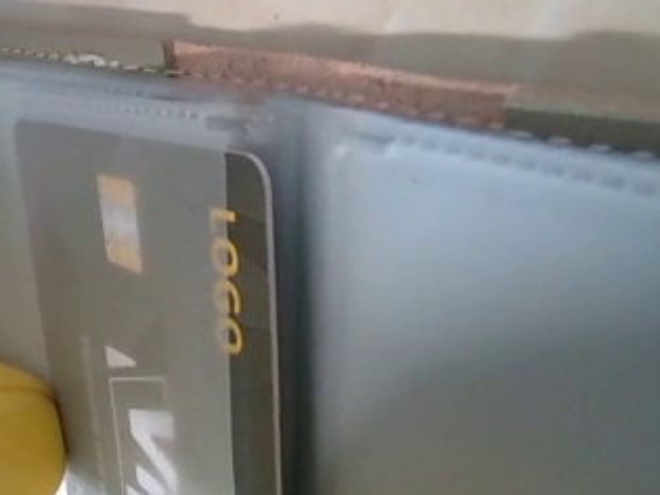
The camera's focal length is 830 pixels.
How far away from the viewer does the point at <428, 63> sit? Report lengths in millimetres. Roughly is fine.
Answer:
76 millimetres.
Distance between the point at <428, 63> and the point at <526, 76> please
Report lengths in millimetres. Roughly is fine.
Answer:
10 millimetres.
what is distance between the point at <191, 342> and the point at <283, 280>
Report lengths in millimetres. Roughly is fine.
Answer:
17 millimetres.
How far does the point at <526, 76> lie from the point of view of this shot? Report lengths in millimetres. Roughly is fine.
Answer:
70 millimetres.
Relative to the camera, is the point at <413, 183> farther off than the point at <191, 342>?
Answer:
No.
